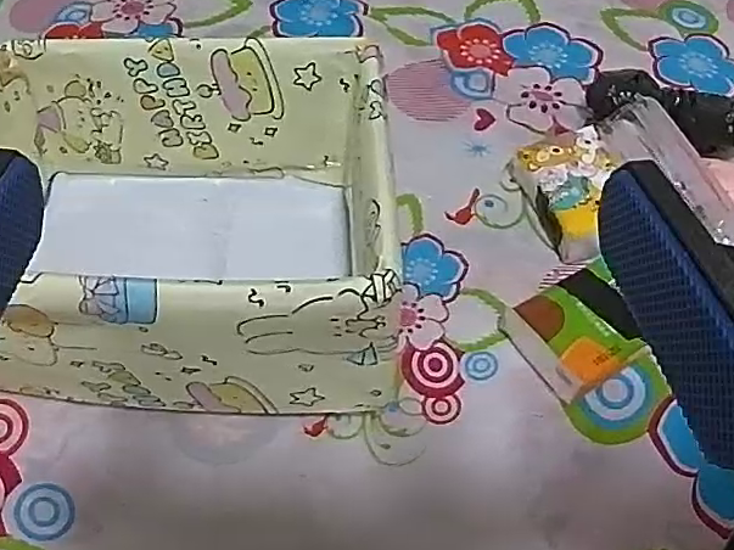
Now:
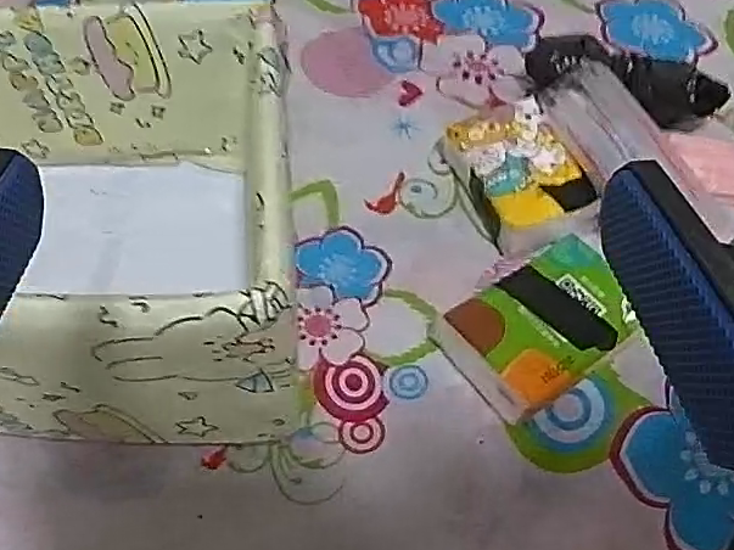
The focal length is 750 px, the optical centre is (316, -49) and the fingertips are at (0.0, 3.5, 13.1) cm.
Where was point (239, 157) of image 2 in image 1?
[340, 173]
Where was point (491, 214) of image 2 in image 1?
[554, 225]
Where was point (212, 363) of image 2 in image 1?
[332, 338]
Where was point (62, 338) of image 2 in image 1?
[214, 316]
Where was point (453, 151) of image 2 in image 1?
[522, 171]
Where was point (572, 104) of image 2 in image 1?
[626, 132]
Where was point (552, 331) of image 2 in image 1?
[604, 324]
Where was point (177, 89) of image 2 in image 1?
[289, 113]
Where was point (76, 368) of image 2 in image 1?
[219, 342]
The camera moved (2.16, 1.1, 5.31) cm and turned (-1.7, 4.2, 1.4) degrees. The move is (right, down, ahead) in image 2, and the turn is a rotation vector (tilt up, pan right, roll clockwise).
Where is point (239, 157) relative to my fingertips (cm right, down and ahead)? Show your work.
Same point in image 1: (340, 173)
Lens distortion: too large to triangulate
Estimated depth ≈ 34.4 cm
Right of the camera ≈ -3.7 cm
Down from the camera ≈ 9.7 cm
Offset = (right, down, depth) − fingertips = (-3.7, 9.7, 34.4) − (0.0, 3.5, 13.1) = (-3.7, 6.2, 21.3) cm
Would closing now pinch that exact spot? no
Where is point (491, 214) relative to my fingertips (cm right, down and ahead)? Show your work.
Same point in image 1: (554, 225)
Lens distortion: too large to triangulate
Estimated depth ≈ 31.3 cm
Right of the camera ≈ 7.8 cm
Down from the camera ≈ 11.7 cm
Offset = (right, down, depth) − fingertips = (7.8, 11.7, 31.3) − (0.0, 3.5, 13.1) = (7.8, 8.2, 18.2) cm
Would closing now pinch that exact spot? no
